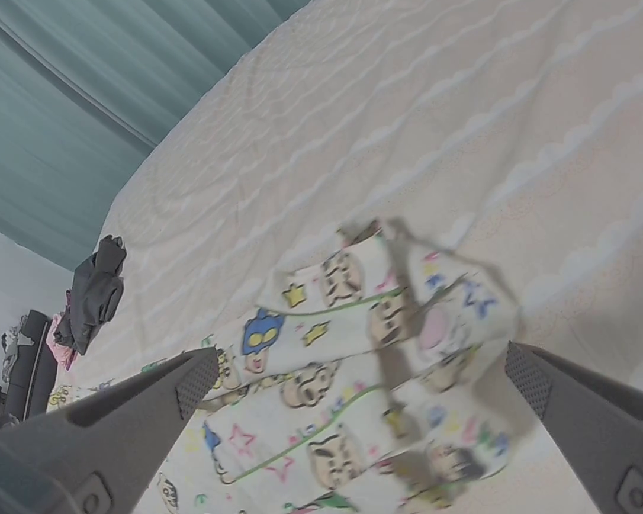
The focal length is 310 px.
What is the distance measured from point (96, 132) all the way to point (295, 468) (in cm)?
195.5

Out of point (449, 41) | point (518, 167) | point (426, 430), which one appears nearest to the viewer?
point (426, 430)

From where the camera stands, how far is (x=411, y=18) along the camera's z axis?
376 mm

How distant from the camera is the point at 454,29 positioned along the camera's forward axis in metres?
0.30

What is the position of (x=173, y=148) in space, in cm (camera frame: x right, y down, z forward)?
(-53.7, -36.6, 100.2)

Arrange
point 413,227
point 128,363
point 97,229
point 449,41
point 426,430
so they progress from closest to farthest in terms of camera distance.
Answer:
point 426,430
point 413,227
point 449,41
point 128,363
point 97,229

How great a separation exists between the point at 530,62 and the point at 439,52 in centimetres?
12.6

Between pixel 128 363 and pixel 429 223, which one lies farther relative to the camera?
pixel 128 363

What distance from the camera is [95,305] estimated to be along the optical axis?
0.66 meters

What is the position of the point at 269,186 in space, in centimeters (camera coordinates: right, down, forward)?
(-7.3, -9.5, 41.3)

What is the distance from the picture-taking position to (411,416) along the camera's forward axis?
154 millimetres

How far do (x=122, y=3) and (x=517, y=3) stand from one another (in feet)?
5.28

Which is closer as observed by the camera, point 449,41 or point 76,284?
point 449,41

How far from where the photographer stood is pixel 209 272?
422mm

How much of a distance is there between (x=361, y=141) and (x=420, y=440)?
0.29 meters

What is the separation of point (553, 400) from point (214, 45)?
1.66 metres

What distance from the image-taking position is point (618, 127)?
145 millimetres

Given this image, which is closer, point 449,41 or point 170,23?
point 449,41

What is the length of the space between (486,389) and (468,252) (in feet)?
0.31

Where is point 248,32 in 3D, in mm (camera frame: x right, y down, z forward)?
(-377, -1040, 1201)

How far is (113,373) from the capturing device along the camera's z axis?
0.54m

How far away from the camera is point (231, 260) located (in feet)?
1.30

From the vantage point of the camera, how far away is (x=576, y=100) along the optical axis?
6.73 inches
